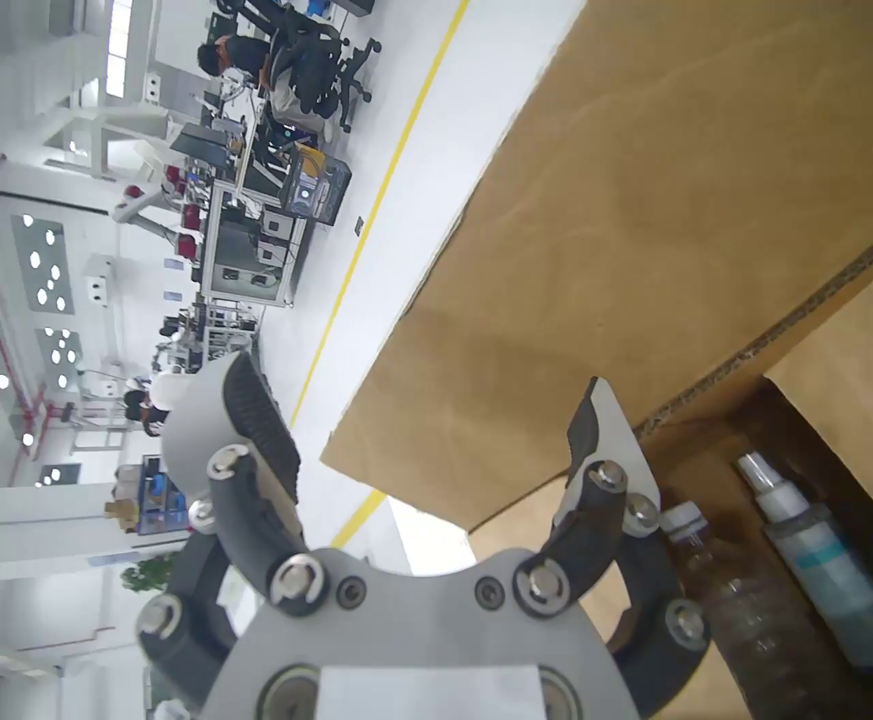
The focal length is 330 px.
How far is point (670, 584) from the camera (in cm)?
7.0
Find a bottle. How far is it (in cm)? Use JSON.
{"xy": [741, 616], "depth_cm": 19.3}
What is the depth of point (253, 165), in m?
2.512
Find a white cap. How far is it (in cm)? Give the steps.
Pixel: (756, 468)
Opposite edges: (746, 454), (771, 489)
Apparent size = sqrt((771 - 746)**2 + (489 - 454)**2) = 43 px
Physical size ~ 2.6 cm
Depth = focal length * physical size / apparent size = 330 * 2.6 / 43 = 20.0 cm
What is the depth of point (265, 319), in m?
4.658
